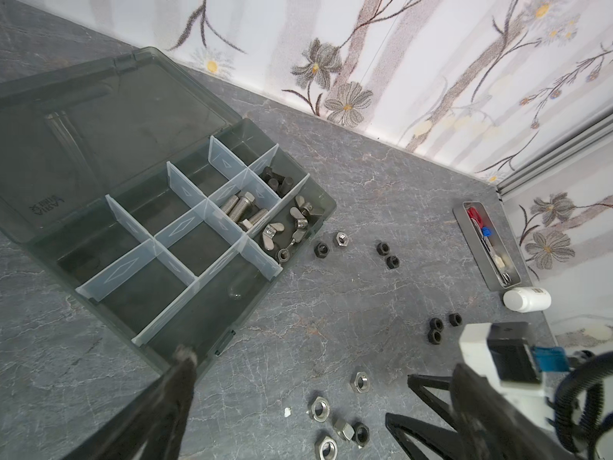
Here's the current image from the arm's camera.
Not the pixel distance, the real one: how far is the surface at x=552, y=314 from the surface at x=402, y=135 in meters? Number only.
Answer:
0.594
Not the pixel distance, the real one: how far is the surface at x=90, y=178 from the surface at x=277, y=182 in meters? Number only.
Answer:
0.232
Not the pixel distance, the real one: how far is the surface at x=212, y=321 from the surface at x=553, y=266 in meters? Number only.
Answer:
0.851
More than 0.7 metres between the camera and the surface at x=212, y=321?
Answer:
Nope
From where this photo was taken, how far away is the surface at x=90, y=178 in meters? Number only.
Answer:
0.336
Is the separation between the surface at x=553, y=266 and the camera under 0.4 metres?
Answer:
Nope
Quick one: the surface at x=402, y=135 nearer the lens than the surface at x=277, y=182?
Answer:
Nope
